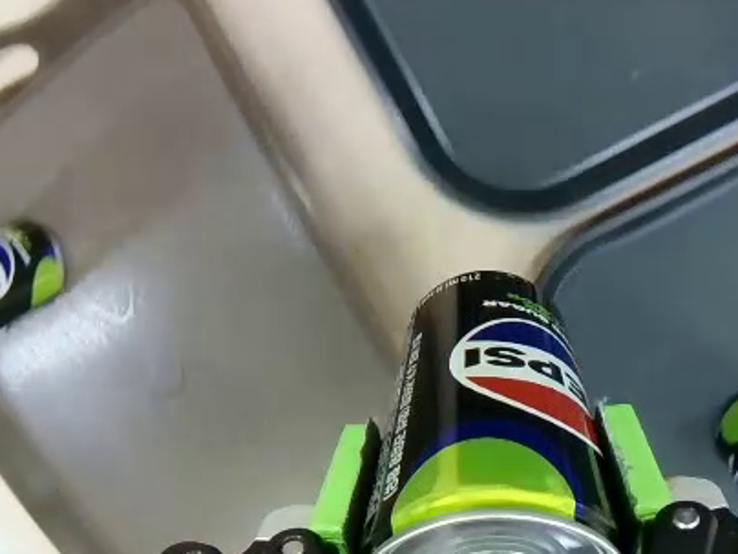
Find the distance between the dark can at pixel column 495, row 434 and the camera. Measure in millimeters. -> Roughly 109 mm.
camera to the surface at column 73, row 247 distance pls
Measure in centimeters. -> Roughly 34.3 cm.
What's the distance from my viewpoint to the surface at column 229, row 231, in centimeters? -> Roughly 32.7 cm.
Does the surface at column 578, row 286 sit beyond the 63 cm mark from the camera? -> Nope.
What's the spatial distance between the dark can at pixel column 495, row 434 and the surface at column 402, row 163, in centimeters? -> Roughly 21.3 cm.
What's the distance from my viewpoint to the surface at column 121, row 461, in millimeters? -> Roughly 386 mm.
